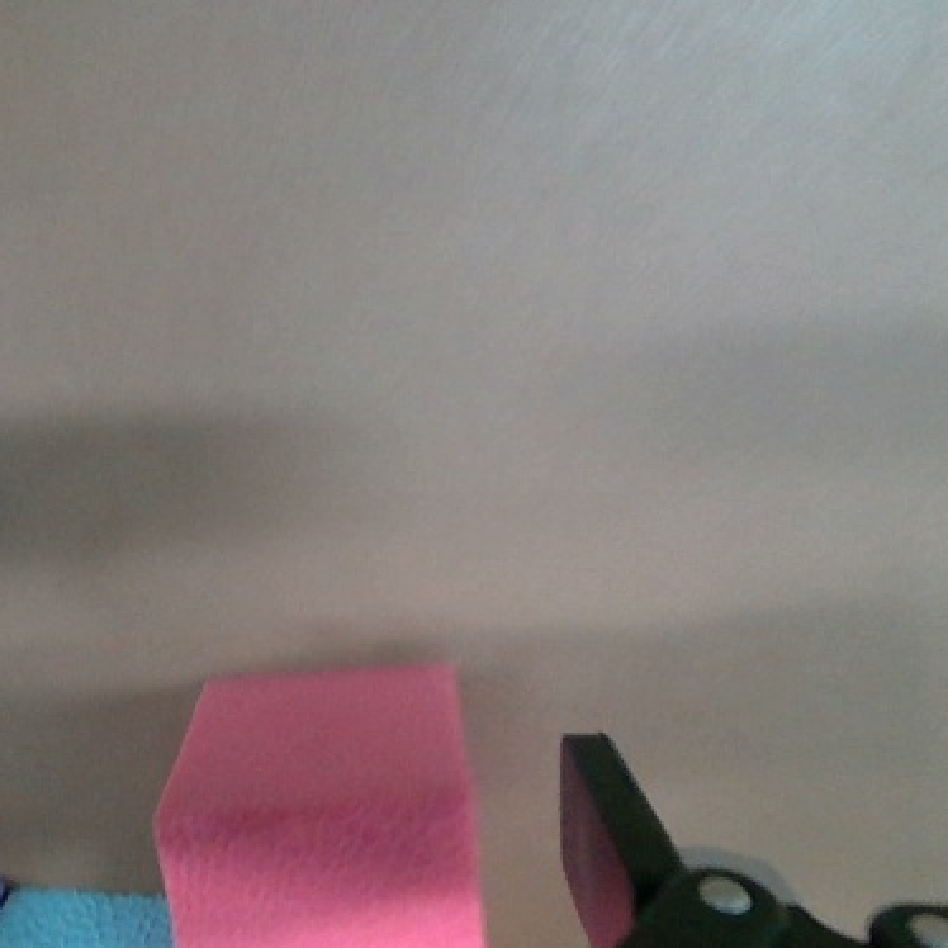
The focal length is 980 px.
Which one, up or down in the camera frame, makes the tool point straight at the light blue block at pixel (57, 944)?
down
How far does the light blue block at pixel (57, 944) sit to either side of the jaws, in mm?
55 to the left
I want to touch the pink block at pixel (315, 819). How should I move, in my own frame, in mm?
6 to the right, 19 down and 10 forward
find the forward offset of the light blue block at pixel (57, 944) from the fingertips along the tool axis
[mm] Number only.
57
